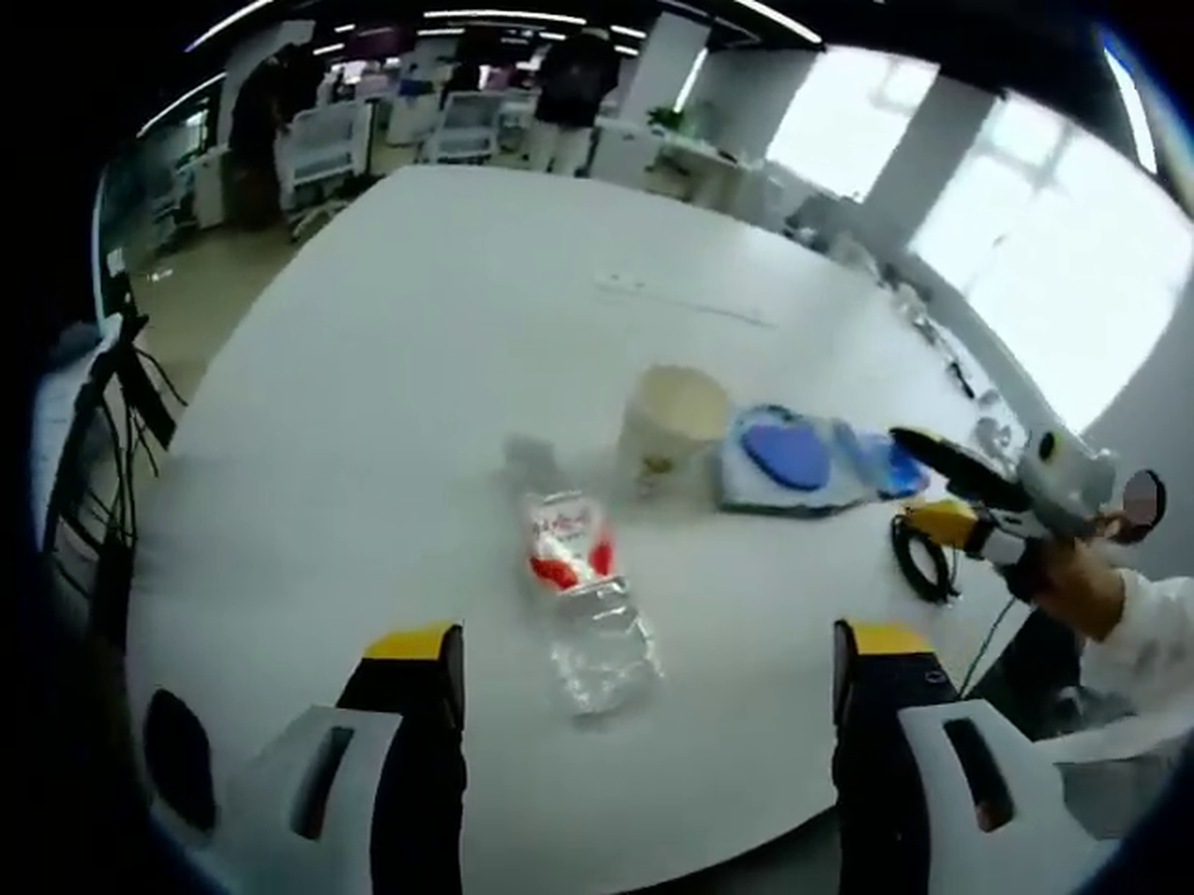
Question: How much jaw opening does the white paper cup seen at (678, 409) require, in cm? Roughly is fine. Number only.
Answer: 6

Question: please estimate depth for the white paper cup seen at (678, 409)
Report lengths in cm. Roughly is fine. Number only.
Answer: 25

